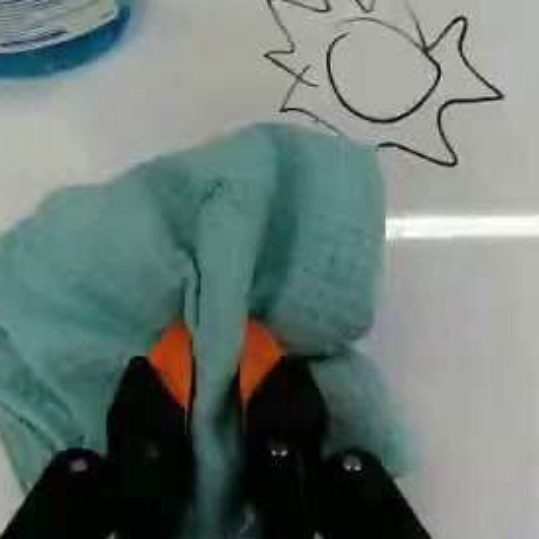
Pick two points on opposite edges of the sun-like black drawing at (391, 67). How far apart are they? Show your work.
Physical size: about 12.1 cm
Endpoints: (275, 21), (478, 102)
Apparent size = sqrt((478 - 275)^2 + (102 - 21)^2) = 219 px
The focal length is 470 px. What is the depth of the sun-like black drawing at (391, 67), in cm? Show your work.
Depth = focal length * physical size / apparent size = 470 * 12.1 / 219 = 26.0 cm
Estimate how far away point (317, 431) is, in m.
0.118
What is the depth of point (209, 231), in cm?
15.3
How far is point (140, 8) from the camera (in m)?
0.274
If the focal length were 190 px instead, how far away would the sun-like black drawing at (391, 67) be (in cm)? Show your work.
Depth = focal length * physical size / apparent size = 190 * 12.1 / 219 = 10.5 cm
